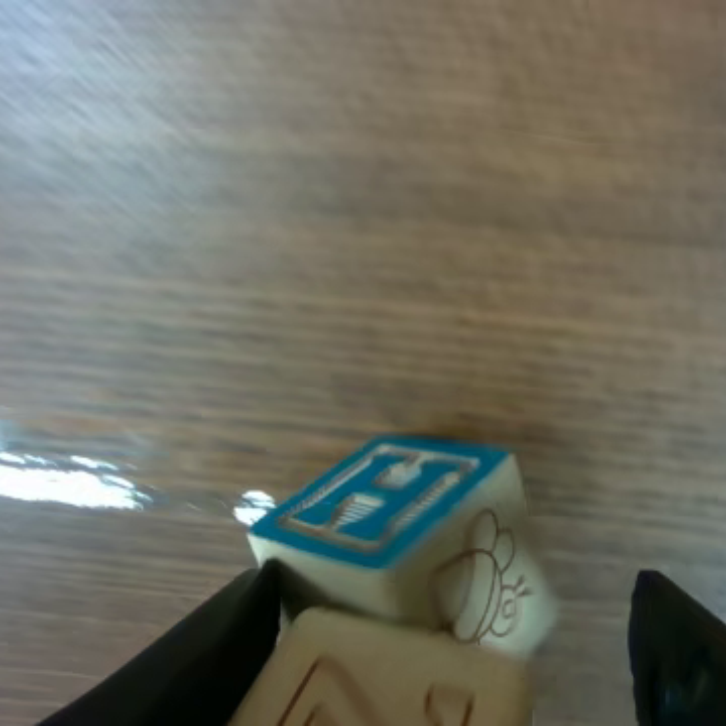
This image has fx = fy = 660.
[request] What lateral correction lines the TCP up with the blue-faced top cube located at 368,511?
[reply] left by 1.2 centimeters
